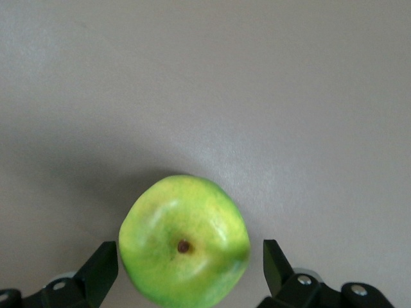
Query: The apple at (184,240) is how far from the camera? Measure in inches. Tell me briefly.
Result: Around 4.8 in.
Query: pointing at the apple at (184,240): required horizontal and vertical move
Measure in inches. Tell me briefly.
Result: 0.0 in left and 0.9 in up.
